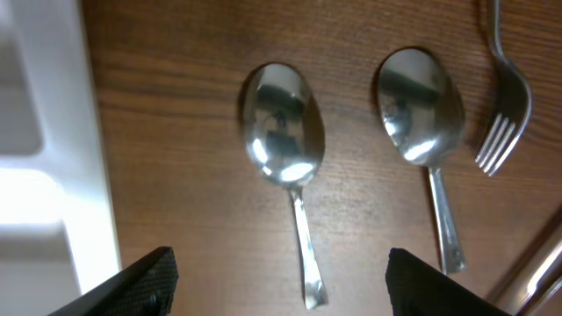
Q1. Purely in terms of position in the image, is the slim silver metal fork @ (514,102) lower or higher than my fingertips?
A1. higher

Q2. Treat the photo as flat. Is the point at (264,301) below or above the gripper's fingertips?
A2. below

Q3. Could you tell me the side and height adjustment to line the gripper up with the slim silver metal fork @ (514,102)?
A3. right: 0.143 m / up: 0.030 m

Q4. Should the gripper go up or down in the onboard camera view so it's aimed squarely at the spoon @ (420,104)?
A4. up

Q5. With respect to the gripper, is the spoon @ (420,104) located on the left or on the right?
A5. right

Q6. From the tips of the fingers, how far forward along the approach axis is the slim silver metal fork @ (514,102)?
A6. approximately 0.099 m

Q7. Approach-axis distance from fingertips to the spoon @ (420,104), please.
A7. approximately 0.088 m

